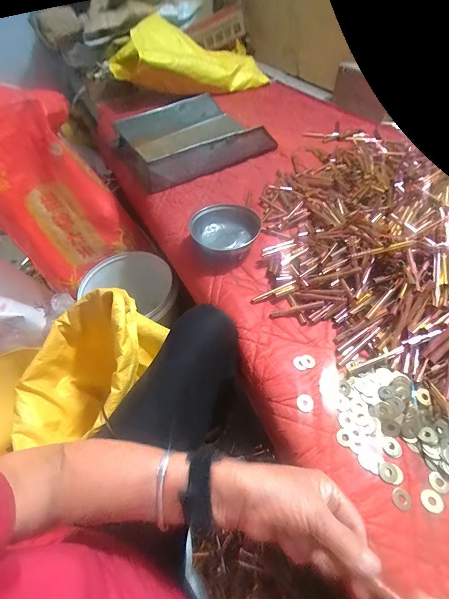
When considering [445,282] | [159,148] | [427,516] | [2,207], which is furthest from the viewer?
[159,148]

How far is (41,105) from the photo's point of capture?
21.85 inches

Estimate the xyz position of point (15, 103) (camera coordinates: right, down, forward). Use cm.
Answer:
(-41.3, -38.7, 56.4)

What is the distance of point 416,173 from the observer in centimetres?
61.0

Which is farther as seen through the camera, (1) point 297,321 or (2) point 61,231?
(2) point 61,231

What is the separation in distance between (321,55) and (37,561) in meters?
1.600

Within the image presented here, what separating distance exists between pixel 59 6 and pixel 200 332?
3.555ft

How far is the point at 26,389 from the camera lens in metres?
0.576

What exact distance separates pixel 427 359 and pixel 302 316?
186 millimetres

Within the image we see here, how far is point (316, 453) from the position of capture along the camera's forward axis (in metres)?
0.369

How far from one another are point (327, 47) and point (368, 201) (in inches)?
36.75

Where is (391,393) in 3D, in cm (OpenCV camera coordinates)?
(22.8, 12.8, 39.1)

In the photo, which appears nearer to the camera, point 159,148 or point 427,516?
point 427,516

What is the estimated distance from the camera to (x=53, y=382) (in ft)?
2.053

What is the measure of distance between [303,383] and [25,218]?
0.785m

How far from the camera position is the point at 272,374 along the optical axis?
1.414 ft

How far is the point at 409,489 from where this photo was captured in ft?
1.118

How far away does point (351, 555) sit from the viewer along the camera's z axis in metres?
0.227

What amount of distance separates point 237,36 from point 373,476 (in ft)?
5.738

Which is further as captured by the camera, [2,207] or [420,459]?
[2,207]

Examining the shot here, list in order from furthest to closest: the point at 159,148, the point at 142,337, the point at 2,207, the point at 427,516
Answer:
the point at 159,148
the point at 2,207
the point at 142,337
the point at 427,516

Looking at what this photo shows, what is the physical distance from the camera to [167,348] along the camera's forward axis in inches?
17.33

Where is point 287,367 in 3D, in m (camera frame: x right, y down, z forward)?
(0.095, 0.104, 0.435)
